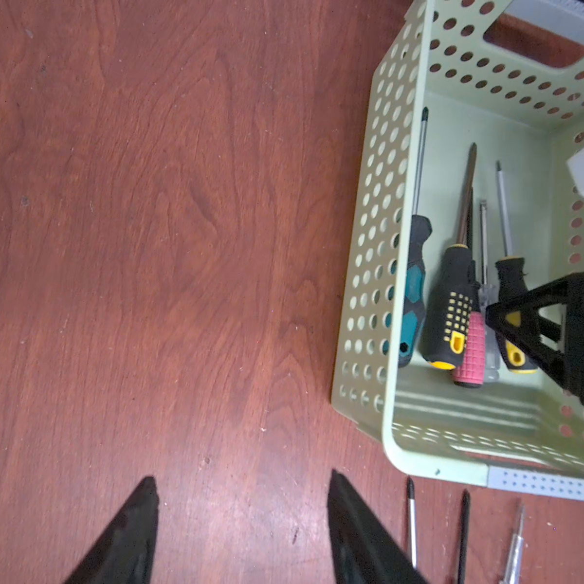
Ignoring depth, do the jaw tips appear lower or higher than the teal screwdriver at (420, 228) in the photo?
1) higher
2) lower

2

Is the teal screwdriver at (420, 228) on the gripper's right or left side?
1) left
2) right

2

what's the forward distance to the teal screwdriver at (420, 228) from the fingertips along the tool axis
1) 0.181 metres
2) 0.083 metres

1

